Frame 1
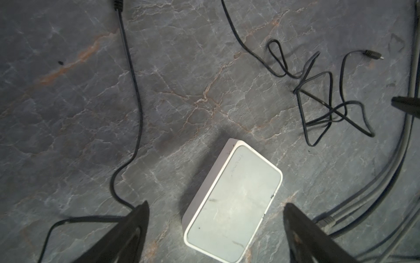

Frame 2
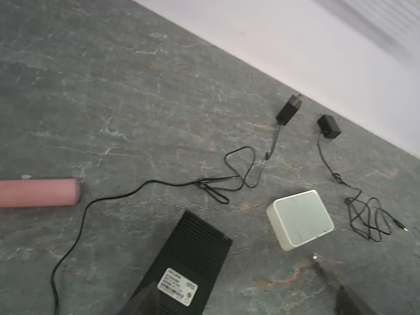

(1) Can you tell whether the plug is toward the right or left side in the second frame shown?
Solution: right
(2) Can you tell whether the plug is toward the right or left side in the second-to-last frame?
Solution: right
